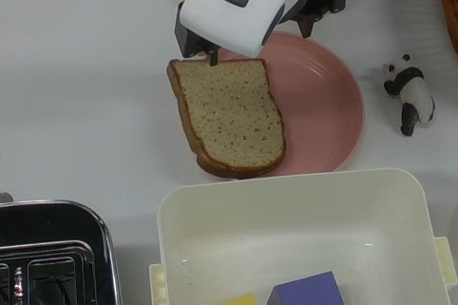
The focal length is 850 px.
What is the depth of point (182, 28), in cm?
72.1
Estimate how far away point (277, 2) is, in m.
0.592
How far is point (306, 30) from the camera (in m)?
0.787
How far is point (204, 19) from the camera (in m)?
0.599
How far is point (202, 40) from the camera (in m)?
0.750
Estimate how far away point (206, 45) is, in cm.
75.0
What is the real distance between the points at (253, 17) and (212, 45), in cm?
15.3
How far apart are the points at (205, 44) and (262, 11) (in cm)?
16.2
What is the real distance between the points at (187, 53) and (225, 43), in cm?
14.7
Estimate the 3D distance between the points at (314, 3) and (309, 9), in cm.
2.1
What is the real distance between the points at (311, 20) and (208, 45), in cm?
9.7
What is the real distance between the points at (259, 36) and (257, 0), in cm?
2.5
